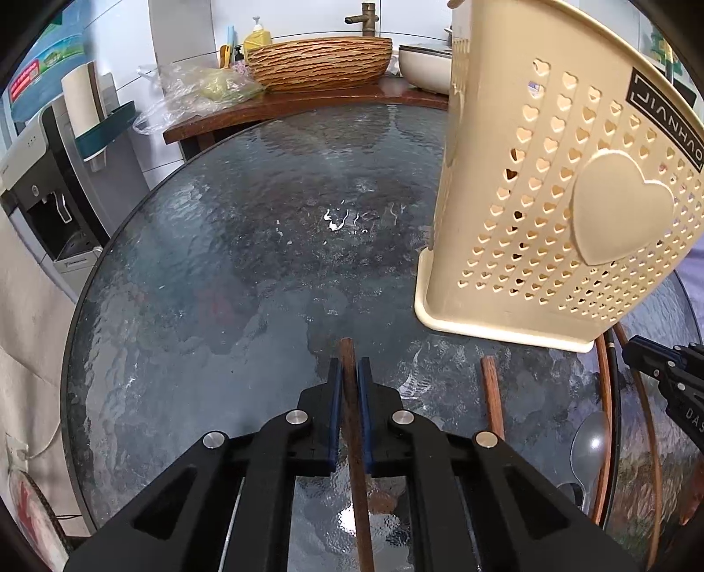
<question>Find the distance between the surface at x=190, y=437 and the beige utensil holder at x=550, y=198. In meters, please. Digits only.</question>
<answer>0.188</answer>
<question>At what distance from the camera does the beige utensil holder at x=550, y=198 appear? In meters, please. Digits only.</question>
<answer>0.065</answer>
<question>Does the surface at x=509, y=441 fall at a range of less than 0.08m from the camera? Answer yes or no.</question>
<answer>no</answer>
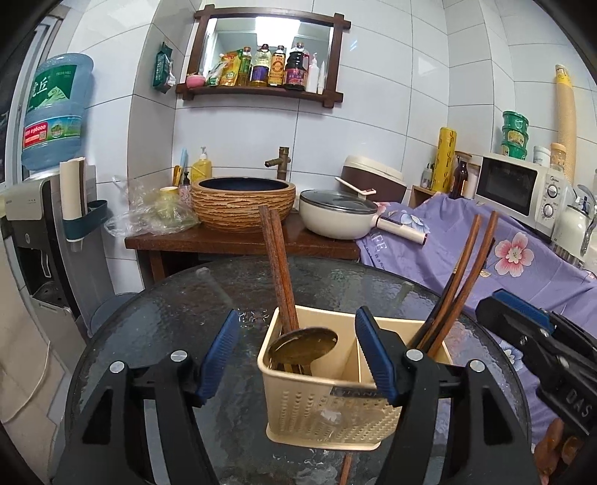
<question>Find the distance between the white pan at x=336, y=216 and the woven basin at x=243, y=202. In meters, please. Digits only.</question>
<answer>0.287</answer>
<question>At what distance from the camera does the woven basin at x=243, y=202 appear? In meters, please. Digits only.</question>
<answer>0.653</answer>
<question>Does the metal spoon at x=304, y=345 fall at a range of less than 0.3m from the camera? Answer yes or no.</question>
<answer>yes</answer>
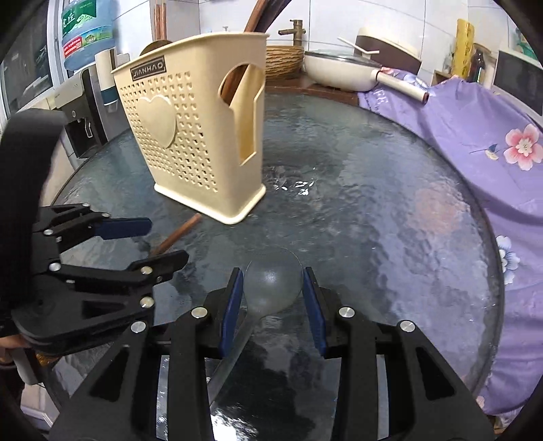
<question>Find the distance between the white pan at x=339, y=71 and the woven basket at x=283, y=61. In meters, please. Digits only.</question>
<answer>0.209</answer>
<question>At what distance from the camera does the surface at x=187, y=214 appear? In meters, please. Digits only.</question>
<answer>0.205</answer>
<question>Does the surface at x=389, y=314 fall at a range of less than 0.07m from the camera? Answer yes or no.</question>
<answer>no</answer>
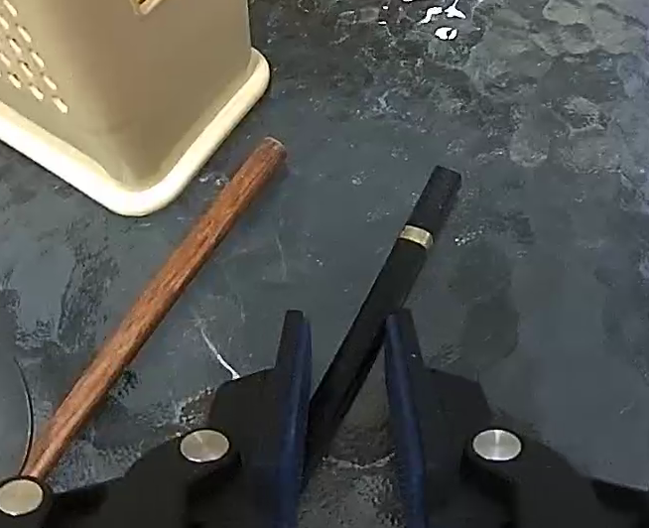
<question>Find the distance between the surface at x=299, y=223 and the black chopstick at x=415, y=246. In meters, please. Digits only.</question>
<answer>0.030</answer>
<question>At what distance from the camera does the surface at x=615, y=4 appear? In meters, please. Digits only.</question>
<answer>0.188</answer>
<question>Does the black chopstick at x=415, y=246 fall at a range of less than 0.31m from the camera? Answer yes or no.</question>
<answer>yes</answer>
